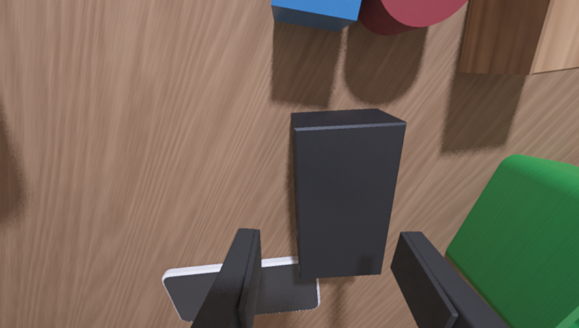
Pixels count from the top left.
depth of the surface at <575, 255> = 12.5 centimetres
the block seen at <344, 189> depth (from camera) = 12.9 centimetres
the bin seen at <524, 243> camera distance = 14.9 centimetres
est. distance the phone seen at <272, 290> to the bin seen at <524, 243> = 19.7 centimetres
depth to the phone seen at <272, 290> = 21.2 centimetres
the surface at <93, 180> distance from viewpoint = 16.9 centimetres
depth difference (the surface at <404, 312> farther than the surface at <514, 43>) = 13.8 centimetres
